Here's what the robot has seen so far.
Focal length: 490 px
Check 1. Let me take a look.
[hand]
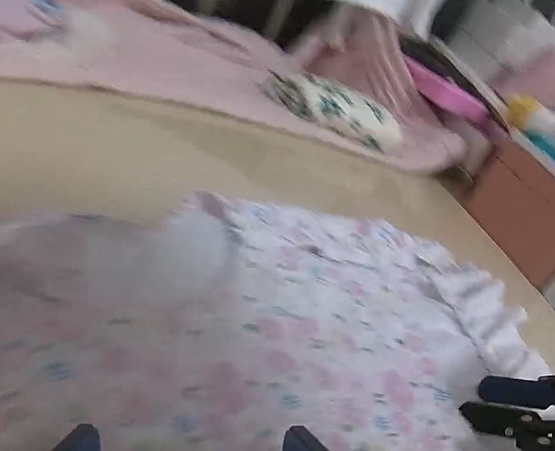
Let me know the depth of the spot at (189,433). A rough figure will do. 18 centimetres
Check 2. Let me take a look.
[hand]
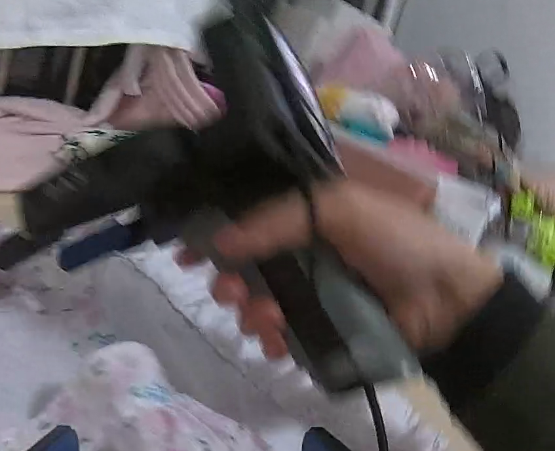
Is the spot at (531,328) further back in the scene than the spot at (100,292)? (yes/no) no
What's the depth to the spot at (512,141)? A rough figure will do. 99 centimetres
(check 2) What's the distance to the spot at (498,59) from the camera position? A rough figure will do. 109 centimetres
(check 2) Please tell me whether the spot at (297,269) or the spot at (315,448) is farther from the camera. the spot at (297,269)
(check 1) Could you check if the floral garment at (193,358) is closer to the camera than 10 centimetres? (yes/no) no
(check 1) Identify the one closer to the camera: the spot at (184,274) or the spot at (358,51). the spot at (184,274)
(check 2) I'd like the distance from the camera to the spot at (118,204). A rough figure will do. 23 centimetres
